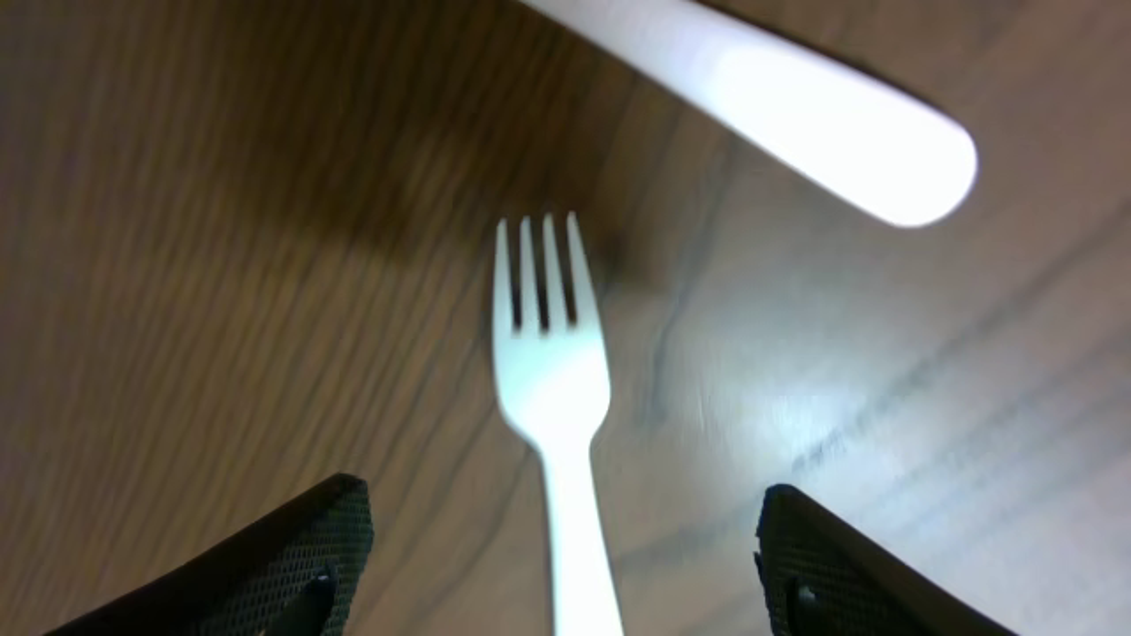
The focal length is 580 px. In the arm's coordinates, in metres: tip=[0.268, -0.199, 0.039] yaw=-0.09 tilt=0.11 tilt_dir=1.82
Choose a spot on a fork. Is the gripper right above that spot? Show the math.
Fork: pixel (552, 364)
Spot straight below the gripper: (567, 405)
Error right in the picture: about -0.004 m
Error up in the picture: about 0.011 m
Picture right, in the arm's axes = (cos(yaw), sin(yaw)) = (cos(-0.09), sin(-0.09)) = (0.996, -0.090)
Picture up, in the arm's axes = (-sin(yaw), cos(yaw)) = (0.090, 0.996)
Move = error right * picture right + error up * picture up = -0.004 * (0.996, -0.090) + 0.011 * (0.090, 0.996) = (-0.003, 0.011) m
New position = tip + move = (0.268, -0.199) + (-0.003, 0.011) = (0.265, -0.188) m
Length of the move = sqrt((-0.003)^2 + 0.011^2) = 0.011 m
Lined up (within 0.02 m)? 0.011 < 0.02, so yes
